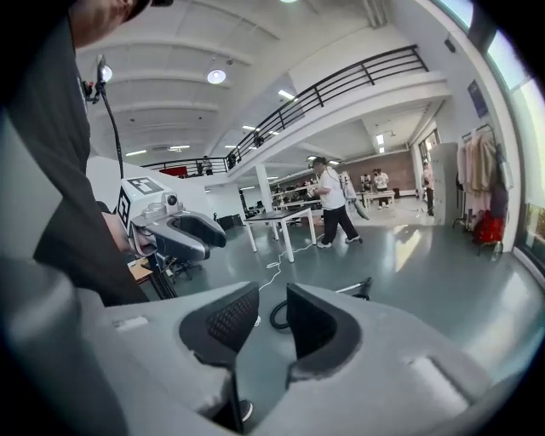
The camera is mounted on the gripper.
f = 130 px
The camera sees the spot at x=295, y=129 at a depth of 9.0 ft.
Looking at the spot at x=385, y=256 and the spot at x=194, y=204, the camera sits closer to the spot at x=385, y=256.
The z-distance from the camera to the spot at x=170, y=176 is 10.1 ft.
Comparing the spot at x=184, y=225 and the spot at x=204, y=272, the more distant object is the spot at x=204, y=272.
